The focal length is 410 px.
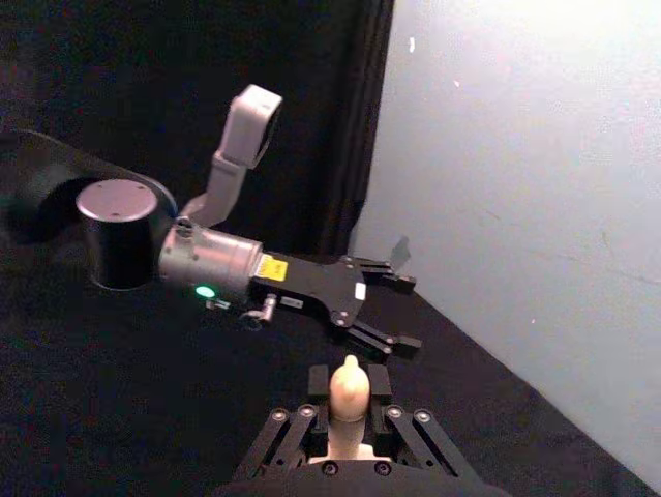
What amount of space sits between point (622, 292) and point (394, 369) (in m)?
0.258

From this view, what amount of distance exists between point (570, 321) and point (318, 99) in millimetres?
687

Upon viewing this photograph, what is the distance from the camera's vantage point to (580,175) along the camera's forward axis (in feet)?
1.536

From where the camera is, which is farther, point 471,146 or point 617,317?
point 471,146

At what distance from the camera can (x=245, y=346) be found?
1.590 feet

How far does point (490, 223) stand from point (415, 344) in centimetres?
33.8

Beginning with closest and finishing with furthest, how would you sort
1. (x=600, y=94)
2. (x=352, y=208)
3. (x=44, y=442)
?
(x=44, y=442), (x=600, y=94), (x=352, y=208)

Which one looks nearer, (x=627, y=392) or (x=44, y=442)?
(x=44, y=442)

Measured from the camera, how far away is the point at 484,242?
60.4 cm

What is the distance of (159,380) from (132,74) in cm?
63.8

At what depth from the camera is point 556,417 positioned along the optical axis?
451 mm

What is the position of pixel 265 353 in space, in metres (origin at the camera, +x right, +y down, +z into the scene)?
(-0.076, 0.123, 0.477)

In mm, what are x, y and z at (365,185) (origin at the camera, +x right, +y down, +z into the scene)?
(83, -148, 963)

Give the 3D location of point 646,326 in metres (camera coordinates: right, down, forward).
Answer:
(0.310, 0.077, 0.398)

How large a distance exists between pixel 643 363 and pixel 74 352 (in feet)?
1.879

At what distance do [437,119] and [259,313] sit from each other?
549 mm

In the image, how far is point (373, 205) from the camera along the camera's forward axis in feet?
3.057

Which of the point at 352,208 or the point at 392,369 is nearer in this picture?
the point at 392,369

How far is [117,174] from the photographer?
366 mm

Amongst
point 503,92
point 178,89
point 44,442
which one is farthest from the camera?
point 178,89

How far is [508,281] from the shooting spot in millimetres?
559

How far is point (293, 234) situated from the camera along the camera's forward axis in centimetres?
100.8

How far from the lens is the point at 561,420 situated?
448mm
